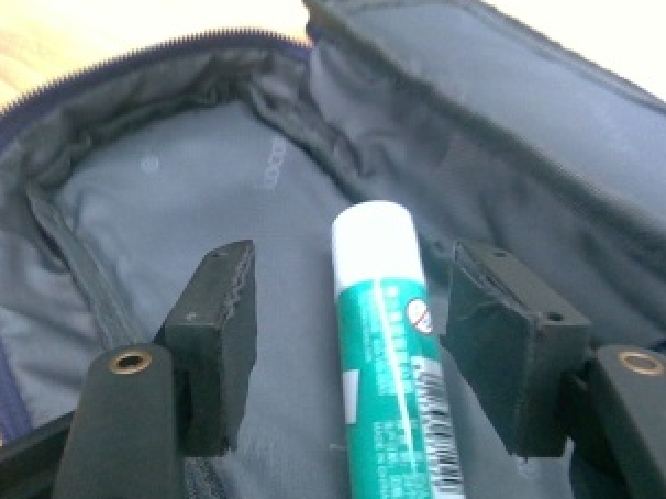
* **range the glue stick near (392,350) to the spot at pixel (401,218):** 1.6 inches.
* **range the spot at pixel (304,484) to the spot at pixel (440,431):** 1.5 inches.
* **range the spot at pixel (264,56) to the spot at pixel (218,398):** 6.2 inches.
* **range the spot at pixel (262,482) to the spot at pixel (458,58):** 6.0 inches.
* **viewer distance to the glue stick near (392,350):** 4.6 inches.
